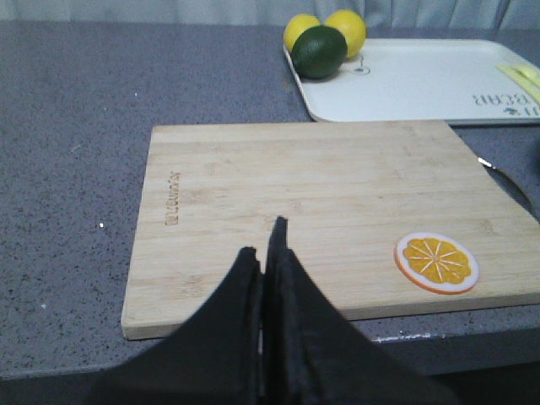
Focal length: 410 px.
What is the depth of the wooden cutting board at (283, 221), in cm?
34.8
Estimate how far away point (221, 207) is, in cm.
34.3
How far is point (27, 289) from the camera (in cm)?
28.9
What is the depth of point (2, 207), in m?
0.352
